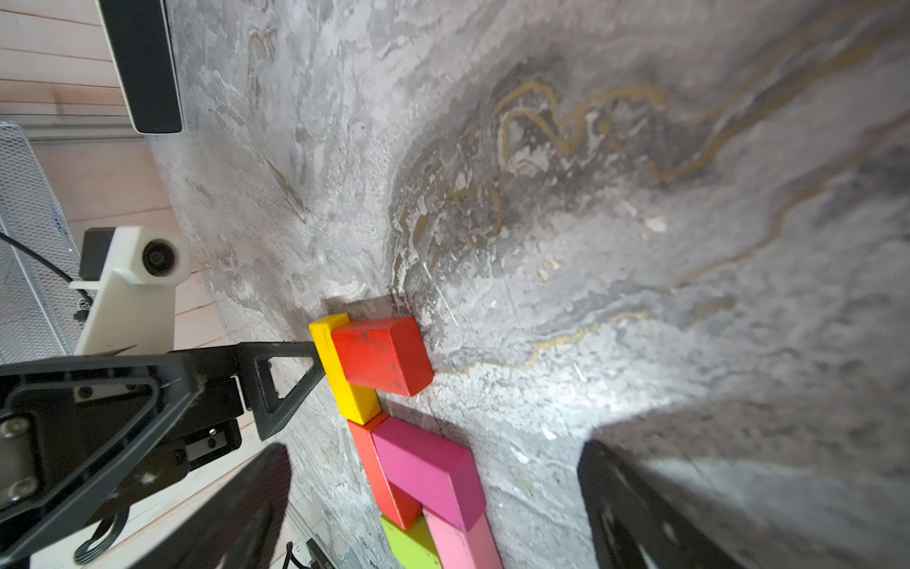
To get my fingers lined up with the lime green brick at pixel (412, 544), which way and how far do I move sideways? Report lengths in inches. 0.6 to the left
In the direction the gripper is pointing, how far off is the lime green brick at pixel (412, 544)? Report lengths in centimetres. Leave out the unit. 3.9
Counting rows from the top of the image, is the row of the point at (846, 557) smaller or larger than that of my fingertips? larger
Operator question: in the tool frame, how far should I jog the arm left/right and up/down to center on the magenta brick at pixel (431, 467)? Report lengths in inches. 0.1 to the left, 1.6 down
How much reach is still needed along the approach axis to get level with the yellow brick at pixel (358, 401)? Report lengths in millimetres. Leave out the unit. 70
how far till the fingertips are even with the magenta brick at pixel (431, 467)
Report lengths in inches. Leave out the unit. 1.1
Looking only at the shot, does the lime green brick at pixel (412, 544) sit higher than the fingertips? no
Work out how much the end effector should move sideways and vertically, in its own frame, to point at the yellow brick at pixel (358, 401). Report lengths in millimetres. 46 to the left, 50 down
